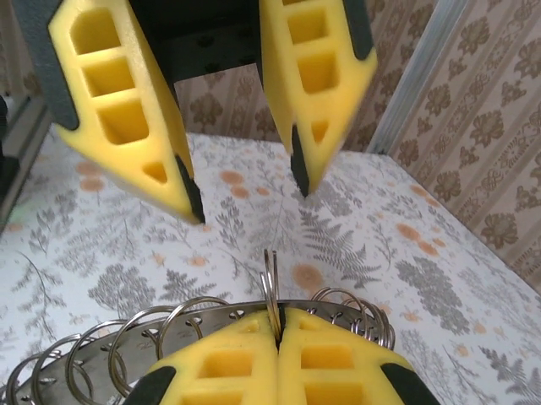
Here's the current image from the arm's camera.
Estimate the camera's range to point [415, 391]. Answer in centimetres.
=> It's about 6 cm away.
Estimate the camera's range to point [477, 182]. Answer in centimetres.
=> It's 64 cm away.
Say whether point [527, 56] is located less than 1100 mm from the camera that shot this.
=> Yep
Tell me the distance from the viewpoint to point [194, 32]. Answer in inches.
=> About 5 in from the camera.
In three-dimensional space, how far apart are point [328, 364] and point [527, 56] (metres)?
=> My estimate is 0.72 m.
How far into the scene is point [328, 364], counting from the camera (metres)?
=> About 0.07 m.
